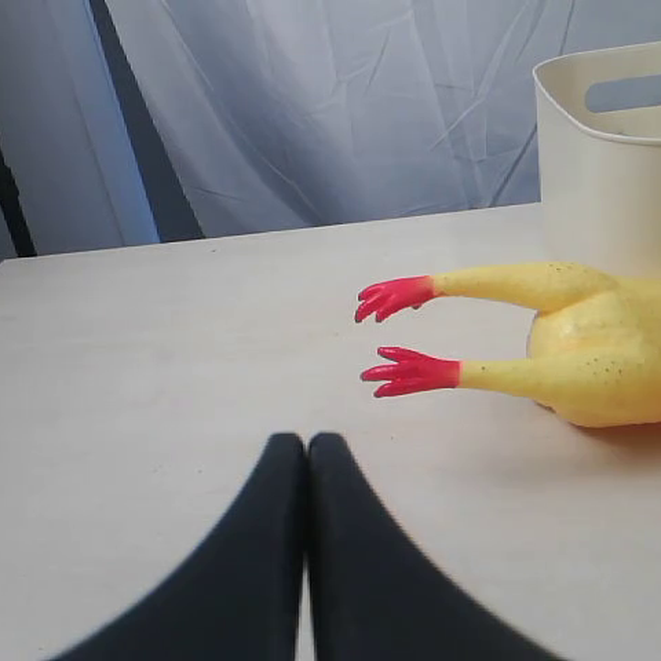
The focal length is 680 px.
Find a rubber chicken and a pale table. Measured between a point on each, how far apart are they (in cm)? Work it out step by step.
Rubber chicken: at (606, 361), depth ≈ 33.5 cm
Pale table: at (139, 401), depth ≈ 48.0 cm
Offset across the image ≈ 26.7 cm
Depth offset = 48.0 − 33.5 = 14.5 cm
Total distance = √(offset across the image² + depth offset²) = √(26.7² + 14.5²) = 30.4 cm
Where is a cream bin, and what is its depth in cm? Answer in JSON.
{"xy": [612, 178], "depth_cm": 39.1}
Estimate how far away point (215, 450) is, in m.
0.42
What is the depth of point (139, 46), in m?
0.88
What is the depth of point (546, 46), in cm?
72.6
